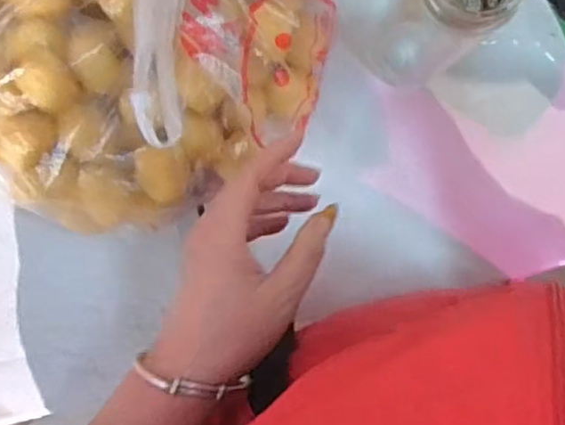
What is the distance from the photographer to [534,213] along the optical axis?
507 mm

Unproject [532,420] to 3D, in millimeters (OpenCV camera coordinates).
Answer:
(86, 71, 216)

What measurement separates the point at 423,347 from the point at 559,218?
28.8 centimetres

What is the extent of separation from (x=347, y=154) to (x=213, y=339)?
208mm

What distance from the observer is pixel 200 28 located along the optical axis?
16.09 inches

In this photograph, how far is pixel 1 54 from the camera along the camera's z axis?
409 mm

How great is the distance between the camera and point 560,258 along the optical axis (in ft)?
1.668

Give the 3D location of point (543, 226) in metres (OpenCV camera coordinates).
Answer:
(0.214, 0.011, 0.507)

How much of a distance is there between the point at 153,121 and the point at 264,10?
0.106 meters

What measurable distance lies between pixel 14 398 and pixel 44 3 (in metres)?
0.288

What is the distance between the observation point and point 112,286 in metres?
0.492

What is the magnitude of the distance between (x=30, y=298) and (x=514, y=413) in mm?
384

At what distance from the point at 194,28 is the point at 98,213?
0.141 meters

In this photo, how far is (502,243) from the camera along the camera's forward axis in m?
0.514

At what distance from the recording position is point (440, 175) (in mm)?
508

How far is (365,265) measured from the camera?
0.498m

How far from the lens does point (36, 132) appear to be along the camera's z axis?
42.5 centimetres

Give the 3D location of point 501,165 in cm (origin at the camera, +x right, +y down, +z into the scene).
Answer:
(17.9, -3.9, 50.5)
